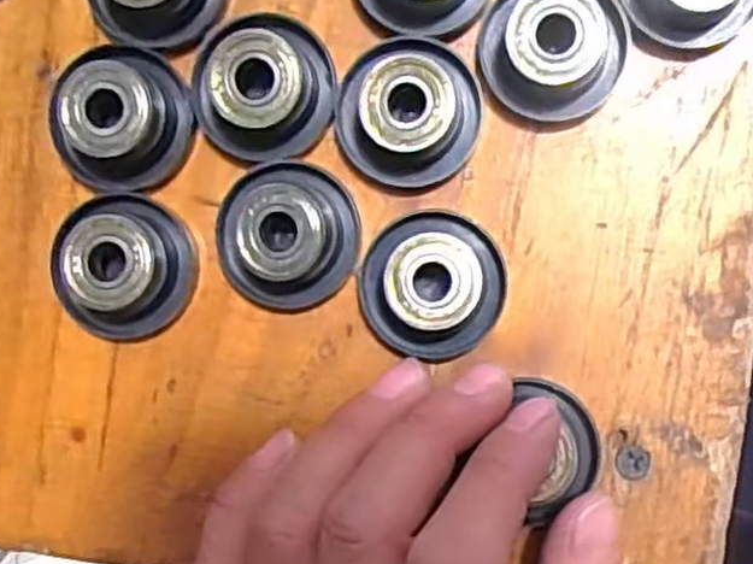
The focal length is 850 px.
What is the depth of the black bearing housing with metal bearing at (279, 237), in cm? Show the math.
Edge pixels: (288, 162), (288, 312)
Real size ≈ 3.4 cm
Apparent size = 312 − 162 = 150 px
Distance from the camera = focal length × real size / apparent size = 850 × 3.4 / 150 = 19.3 cm
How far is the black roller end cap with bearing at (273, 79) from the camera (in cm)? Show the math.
Edge pixels: (262, 13), (262, 162)
Real size ≈ 3.3 cm
Apparent size = 162 − 13 = 149 px
Distance from the camera = focal length × real size / apparent size = 850 × 3.3 / 149 = 18.8 cm
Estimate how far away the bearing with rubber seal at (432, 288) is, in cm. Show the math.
Edge pixels: (431, 212), (431, 362)
Real size ≈ 3.4 cm
Apparent size = 362 − 212 = 150 px
Distance from the camera = focal length × real size / apparent size = 850 × 3.4 / 150 = 19.3 cm
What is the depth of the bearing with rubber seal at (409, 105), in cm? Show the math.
Edge pixels: (408, 39), (408, 190)
Real size ≈ 3.4 cm
Apparent size = 190 − 39 = 151 px
Distance from the camera = focal length × real size / apparent size = 850 × 3.4 / 151 = 19.1 cm
